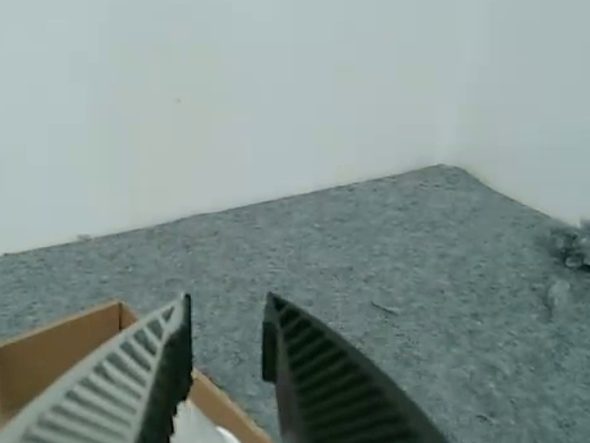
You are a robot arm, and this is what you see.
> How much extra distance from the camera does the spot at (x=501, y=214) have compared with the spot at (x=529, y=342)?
about 22.7 centimeters
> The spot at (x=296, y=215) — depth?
about 65.1 centimeters
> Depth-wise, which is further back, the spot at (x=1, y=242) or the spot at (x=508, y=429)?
the spot at (x=1, y=242)
